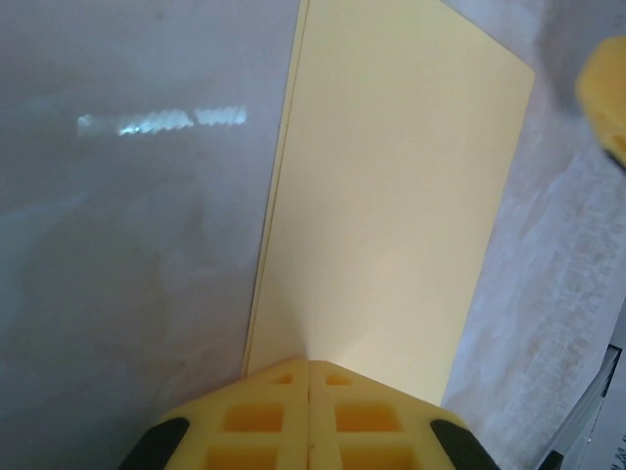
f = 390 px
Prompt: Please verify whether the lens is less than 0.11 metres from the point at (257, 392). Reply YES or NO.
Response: YES

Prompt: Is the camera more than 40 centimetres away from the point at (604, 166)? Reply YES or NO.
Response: NO

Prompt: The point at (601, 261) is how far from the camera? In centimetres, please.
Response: I'd say 28 centimetres.

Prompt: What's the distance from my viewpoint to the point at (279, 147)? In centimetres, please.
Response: That's 7 centimetres.

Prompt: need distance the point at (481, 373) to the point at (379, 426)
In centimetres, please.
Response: Close to 13 centimetres.

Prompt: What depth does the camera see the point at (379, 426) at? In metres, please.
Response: It's roughly 0.07 metres from the lens.

